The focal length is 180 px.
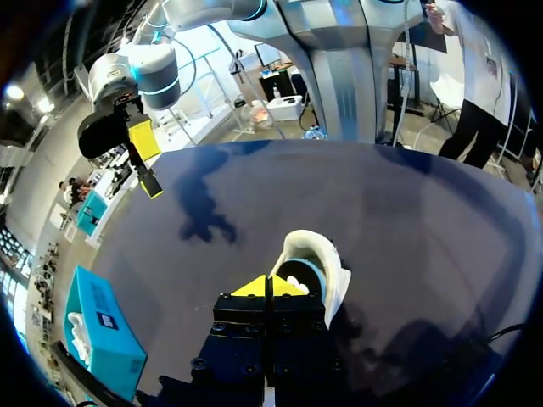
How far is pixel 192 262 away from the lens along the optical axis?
1.089 ft

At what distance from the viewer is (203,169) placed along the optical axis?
0.528m

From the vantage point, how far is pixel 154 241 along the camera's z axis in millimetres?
414

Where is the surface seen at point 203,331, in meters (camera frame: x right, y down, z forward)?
(-0.114, 0.211, 0.239)

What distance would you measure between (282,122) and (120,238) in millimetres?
2116

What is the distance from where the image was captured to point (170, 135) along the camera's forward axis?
3.202 m

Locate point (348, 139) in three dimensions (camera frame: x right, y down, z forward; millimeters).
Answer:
(334, -291, 676)

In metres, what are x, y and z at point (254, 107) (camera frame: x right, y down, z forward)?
(-0.198, -1.318, 2.088)

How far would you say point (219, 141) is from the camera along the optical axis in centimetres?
239.6

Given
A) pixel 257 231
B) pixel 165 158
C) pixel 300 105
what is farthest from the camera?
pixel 300 105

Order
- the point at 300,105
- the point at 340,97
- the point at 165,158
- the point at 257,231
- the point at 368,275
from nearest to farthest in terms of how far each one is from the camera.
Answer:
the point at 368,275 < the point at 257,231 < the point at 340,97 < the point at 165,158 < the point at 300,105

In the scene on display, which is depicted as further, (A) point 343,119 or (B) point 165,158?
(B) point 165,158

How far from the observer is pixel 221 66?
7.851 feet

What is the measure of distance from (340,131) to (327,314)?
0.715 metres

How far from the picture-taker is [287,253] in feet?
0.558

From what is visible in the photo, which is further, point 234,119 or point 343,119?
point 234,119

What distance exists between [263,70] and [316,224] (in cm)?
263.2

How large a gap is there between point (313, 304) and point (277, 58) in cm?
283.6

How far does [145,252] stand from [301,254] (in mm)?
455

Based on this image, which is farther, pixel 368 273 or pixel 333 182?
pixel 333 182

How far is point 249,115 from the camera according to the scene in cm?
206.4

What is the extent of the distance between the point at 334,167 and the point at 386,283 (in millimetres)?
248

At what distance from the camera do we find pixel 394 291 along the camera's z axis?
0.186 meters
